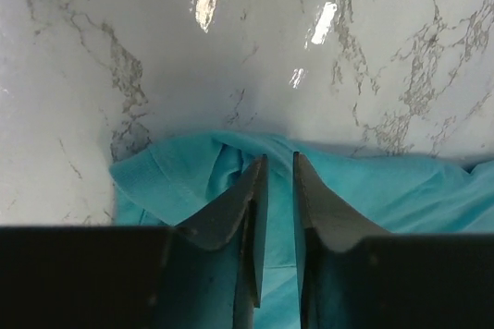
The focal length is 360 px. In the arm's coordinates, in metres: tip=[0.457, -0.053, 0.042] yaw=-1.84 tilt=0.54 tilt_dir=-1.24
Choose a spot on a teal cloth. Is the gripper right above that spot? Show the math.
Teal cloth: at (408, 193)
Where the gripper would land: (260, 136)
Gap right in the picture ≈ 0.113 m
Gap up in the picture ≈ -0.092 m
Picture right, in the arm's axes = (cos(yaw), sin(yaw)) = (cos(-1.84), sin(-1.84)) = (-0.266, -0.964)
Picture up, in the arm's axes = (-sin(yaw), cos(yaw)) = (0.964, -0.266)
Move = gap right * picture right + gap up * picture up = 0.113 * (-0.266, -0.964) + (-0.092) * (0.964, -0.266) = (-0.119, -0.084) m
Goal = tip + move = (0.457, -0.053) + (-0.119, -0.084) = (0.338, -0.137) m
Length of the move = sqrt((-0.119)^2 + (-0.084)^2) = 0.146 m
Lined up (within 0.02 m)? 0.146 >= 0.02, so no
